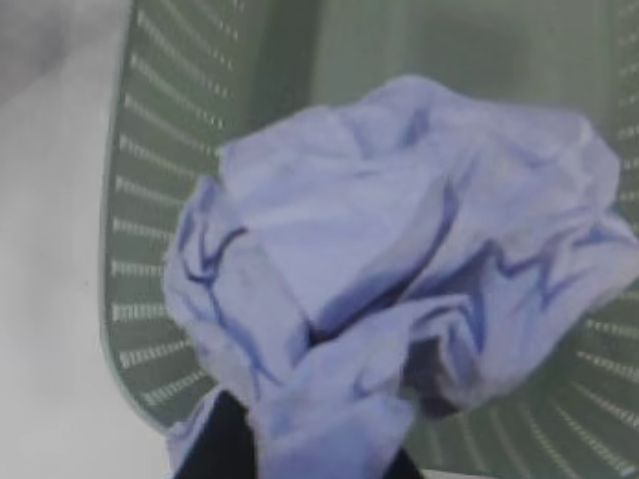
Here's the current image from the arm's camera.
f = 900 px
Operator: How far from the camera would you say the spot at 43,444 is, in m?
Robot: Approx. 0.320 m
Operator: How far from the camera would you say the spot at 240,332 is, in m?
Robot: Approx. 0.105 m
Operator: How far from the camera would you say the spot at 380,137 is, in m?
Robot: Approx. 0.102 m
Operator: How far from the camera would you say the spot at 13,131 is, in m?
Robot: Approx. 0.334 m
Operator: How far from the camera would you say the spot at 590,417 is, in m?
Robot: Approx. 0.258 m
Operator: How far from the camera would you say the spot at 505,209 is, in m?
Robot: Approx. 0.105 m
